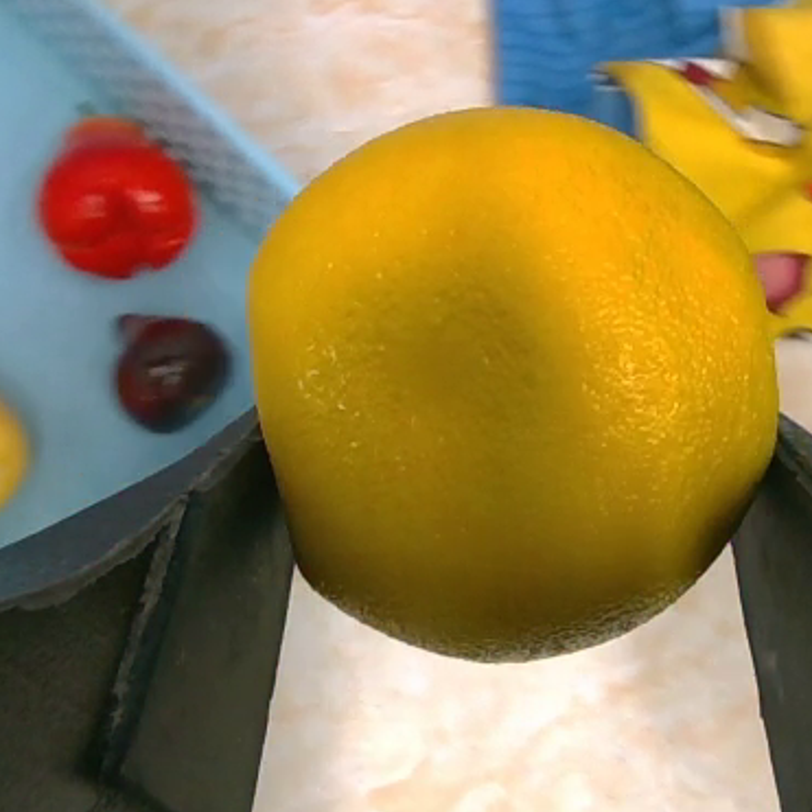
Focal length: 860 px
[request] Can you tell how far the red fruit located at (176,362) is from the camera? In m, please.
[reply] Approximately 0.344 metres.
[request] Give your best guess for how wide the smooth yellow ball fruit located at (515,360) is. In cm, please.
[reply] I'd estimate 6.4 centimetres.
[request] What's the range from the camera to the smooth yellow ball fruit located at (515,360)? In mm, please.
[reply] Around 95 millimetres.
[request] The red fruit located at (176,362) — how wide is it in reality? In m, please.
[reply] Looks like 0.042 metres.
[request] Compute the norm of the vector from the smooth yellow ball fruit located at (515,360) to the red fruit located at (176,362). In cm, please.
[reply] The distance is about 28.4 centimetres.
